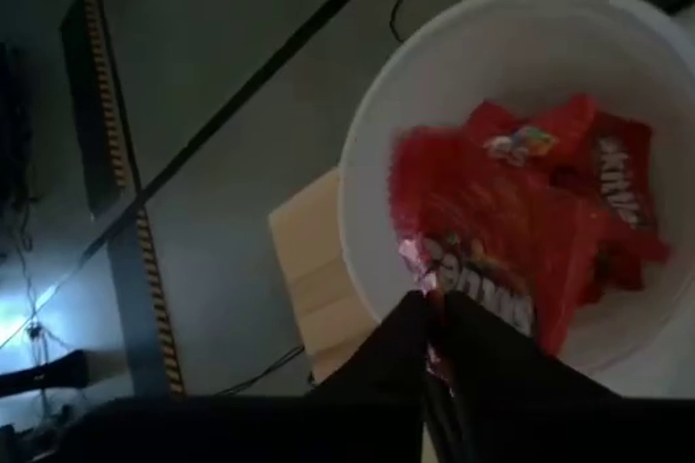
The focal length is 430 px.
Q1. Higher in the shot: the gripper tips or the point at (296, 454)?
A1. the gripper tips

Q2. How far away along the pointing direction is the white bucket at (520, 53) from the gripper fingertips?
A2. 8.8 cm

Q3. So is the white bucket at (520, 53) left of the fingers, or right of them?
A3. right

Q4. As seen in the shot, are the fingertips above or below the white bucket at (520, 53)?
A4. below

